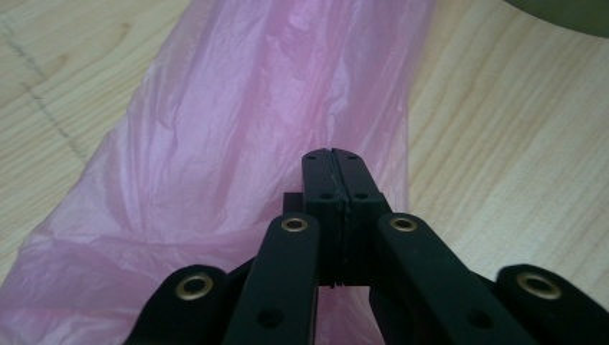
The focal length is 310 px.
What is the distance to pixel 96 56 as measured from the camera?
15.1 centimetres

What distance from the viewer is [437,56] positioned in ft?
0.504

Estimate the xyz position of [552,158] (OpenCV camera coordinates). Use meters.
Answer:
(0.103, -0.006, 0.128)

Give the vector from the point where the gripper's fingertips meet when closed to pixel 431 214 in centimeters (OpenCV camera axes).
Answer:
(3.8, 0.8, 0.3)

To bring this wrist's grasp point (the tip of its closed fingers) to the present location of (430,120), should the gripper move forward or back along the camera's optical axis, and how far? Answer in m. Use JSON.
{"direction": "forward", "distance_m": 0.023}

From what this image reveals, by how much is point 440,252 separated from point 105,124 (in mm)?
137

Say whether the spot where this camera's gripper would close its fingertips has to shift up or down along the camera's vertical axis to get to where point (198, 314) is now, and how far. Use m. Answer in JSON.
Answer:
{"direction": "down", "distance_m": 0.017}

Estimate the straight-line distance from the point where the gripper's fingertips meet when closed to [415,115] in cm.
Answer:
5.5

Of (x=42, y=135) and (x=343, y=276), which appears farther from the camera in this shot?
(x=42, y=135)

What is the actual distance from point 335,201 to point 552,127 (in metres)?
0.118

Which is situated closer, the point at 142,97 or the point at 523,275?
the point at 523,275

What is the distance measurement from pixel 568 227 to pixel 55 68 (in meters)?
0.230

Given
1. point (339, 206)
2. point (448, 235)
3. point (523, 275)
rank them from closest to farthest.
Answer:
point (523, 275), point (339, 206), point (448, 235)

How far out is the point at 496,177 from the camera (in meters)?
0.124

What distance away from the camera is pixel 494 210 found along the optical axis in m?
0.118

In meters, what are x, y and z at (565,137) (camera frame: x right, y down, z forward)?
(0.112, -0.015, 0.133)

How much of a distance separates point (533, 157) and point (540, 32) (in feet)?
0.267

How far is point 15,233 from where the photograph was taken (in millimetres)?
109

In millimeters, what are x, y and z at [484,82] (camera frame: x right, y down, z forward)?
(85, -43, 147)

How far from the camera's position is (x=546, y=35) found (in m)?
0.162

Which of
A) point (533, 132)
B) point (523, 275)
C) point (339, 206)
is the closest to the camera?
point (523, 275)

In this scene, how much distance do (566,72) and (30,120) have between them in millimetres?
247

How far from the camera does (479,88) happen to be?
0.145m

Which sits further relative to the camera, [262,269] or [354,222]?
[354,222]

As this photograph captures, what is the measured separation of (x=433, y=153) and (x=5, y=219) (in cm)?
16.6

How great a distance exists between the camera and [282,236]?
70mm

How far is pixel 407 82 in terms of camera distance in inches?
5.44
